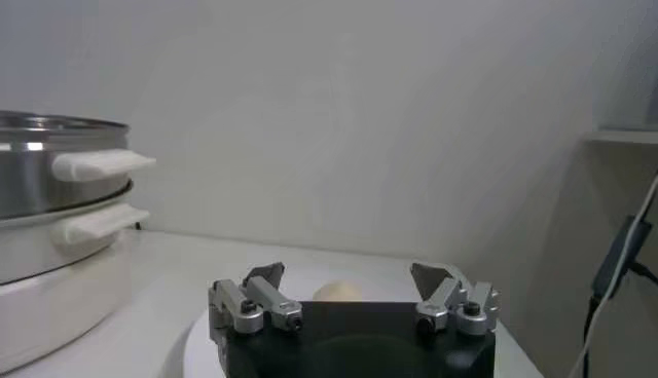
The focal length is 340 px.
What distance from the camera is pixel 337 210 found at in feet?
2.106

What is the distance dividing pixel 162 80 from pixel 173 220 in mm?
269

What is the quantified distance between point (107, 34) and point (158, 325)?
54.6cm

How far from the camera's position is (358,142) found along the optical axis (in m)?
0.614

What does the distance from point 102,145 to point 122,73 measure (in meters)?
0.380

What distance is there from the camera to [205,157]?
64.4 centimetres

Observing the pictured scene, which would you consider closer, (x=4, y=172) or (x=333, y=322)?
(x=333, y=322)

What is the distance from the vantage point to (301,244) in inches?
26.07

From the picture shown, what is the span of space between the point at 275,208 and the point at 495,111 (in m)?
0.437

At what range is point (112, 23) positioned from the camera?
0.616m

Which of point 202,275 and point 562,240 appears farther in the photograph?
point 562,240

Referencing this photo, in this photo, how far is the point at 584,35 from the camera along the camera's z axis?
0.571 m

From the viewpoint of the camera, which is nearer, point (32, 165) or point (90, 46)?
point (32, 165)

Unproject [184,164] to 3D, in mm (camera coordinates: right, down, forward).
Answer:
(-287, -49, 649)

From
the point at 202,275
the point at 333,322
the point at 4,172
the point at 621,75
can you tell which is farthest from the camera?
the point at 621,75

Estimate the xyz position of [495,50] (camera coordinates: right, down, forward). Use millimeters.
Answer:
(279, -240, 574)

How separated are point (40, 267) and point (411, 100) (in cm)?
54.8

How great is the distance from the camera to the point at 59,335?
1.074ft

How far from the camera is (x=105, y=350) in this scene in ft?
1.131

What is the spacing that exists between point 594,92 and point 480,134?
211 mm

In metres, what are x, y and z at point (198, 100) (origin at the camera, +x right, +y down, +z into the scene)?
(-0.252, -0.170, 0.631)

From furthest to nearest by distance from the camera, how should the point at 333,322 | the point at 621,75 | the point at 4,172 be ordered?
the point at 621,75, the point at 4,172, the point at 333,322

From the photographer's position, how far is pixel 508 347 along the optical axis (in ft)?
1.377
